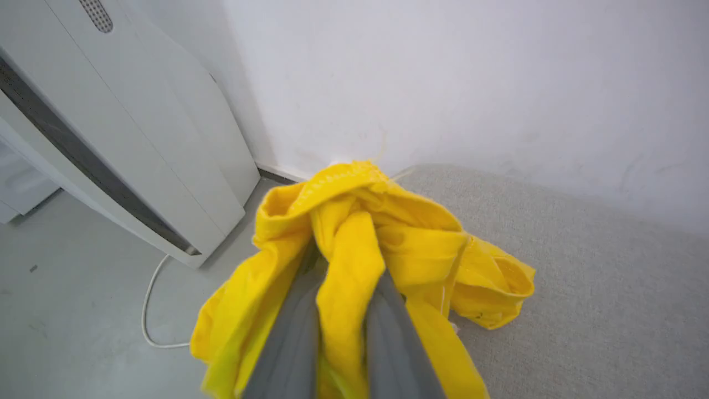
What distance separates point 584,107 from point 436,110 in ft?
0.67

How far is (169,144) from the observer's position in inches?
21.33

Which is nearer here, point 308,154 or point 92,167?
point 92,167

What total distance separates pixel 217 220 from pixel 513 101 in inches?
27.63

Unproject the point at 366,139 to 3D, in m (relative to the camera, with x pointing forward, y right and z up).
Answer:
(0.600, 0.031, 0.120)

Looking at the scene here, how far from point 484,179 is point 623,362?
0.23 meters

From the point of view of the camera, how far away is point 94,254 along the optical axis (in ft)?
2.57

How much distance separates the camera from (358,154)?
2.114 ft

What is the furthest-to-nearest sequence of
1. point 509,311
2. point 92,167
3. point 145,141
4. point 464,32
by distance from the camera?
point 145,141 → point 92,167 → point 464,32 → point 509,311

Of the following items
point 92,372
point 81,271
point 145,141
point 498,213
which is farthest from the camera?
point 81,271

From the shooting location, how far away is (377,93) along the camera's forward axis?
19.78 inches

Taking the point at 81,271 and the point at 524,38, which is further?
the point at 81,271

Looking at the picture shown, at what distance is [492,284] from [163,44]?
64.0 centimetres

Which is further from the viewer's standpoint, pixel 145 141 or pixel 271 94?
pixel 271 94

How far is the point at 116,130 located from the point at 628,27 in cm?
71.6

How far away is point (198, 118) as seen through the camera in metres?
0.60

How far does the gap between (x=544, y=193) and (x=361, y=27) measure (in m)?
0.36

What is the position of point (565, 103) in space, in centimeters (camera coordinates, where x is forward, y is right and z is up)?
(36.4, 29.2, 12.6)

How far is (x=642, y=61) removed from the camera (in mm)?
292

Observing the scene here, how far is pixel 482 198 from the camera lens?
1.123 feet

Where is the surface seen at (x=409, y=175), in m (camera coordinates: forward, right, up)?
(0.405, 0.083, 0.028)

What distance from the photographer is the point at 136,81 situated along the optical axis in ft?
1.49

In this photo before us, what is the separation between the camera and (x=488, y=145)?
466 mm
